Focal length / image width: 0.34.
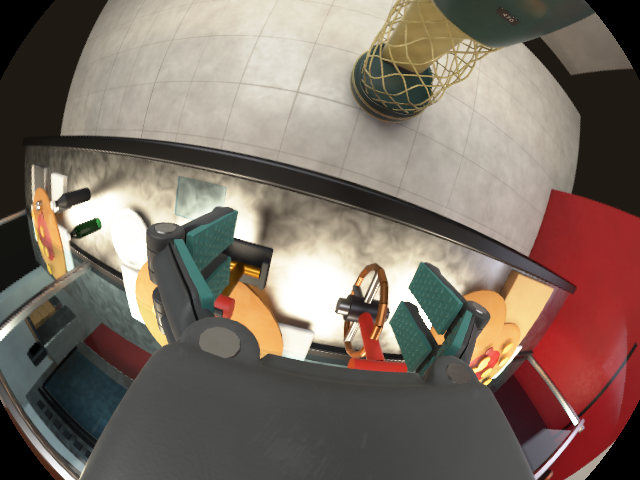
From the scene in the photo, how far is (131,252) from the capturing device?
633mm

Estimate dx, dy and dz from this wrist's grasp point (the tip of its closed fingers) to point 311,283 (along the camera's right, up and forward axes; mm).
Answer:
(-29, -118, 550)

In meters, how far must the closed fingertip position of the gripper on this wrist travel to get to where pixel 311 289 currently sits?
0.576

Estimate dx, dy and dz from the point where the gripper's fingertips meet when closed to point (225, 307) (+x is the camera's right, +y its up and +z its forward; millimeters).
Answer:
(-171, -100, 221)

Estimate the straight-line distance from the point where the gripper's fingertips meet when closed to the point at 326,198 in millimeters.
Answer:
442

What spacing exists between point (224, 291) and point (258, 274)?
0.405 ft

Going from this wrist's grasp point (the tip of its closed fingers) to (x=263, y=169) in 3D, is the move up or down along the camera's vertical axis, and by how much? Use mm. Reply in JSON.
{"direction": "up", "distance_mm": 203}

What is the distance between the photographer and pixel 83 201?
523mm

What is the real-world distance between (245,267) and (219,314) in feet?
0.591

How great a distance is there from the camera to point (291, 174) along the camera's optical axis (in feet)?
1.731

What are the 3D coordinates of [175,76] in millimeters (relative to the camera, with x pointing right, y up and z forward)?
(-1206, 1364, 1137)

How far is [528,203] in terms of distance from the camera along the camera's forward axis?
58.01 inches

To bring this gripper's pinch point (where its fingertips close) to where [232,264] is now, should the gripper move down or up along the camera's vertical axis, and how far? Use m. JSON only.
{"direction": "down", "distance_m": 0.040}

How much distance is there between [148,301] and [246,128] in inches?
49.64

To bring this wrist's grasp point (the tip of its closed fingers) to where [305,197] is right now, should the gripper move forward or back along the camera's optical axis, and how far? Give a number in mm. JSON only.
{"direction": "forward", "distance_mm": 460}

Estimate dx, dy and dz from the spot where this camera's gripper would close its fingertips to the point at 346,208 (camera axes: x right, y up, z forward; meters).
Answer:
(0.073, 0.109, 0.470)

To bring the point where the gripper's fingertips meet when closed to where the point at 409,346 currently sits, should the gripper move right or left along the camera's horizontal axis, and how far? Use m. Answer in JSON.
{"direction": "right", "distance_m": 0.050}

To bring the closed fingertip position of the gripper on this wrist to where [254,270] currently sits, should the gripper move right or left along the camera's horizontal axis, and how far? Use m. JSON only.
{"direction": "left", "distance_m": 0.162}

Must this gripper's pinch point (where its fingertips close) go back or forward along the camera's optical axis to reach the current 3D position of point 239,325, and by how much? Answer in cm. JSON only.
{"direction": "back", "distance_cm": 8.7}

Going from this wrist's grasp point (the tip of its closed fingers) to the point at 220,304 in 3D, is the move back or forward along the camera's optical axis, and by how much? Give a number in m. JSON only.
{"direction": "forward", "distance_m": 0.221}
